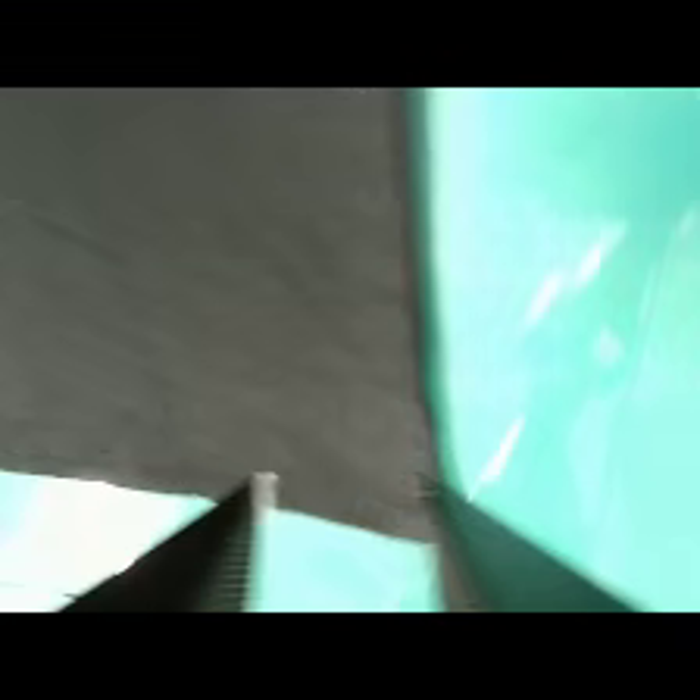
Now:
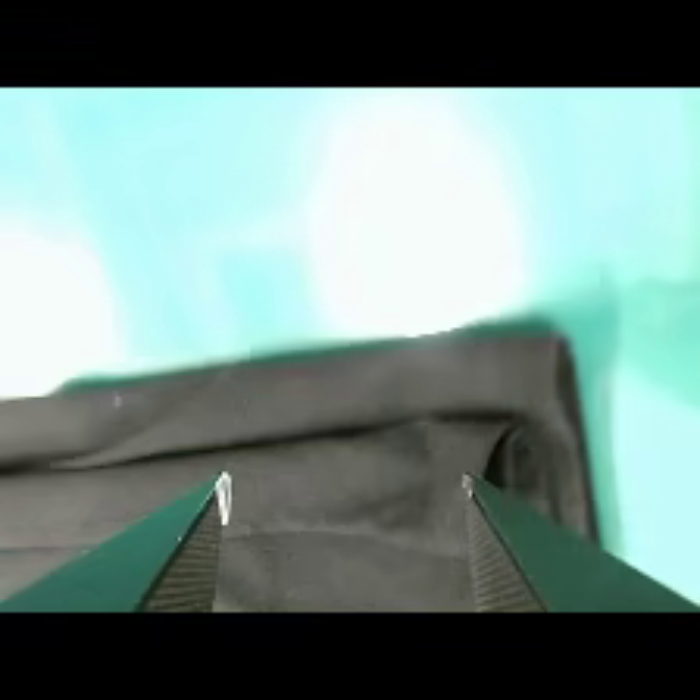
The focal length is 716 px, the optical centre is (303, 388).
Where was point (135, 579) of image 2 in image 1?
on the gripper
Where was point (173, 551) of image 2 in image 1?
on the gripper
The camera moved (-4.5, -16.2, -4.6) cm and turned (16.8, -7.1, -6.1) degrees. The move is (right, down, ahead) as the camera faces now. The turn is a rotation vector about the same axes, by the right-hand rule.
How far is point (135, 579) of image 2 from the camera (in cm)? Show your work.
In image 1: it moves with the camera, so can't triangulate
Estimated depth ≈ 11.3 cm
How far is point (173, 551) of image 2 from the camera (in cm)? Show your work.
In image 1: it moves with the camera, so can't triangulate
Estimated depth ≈ 12.7 cm
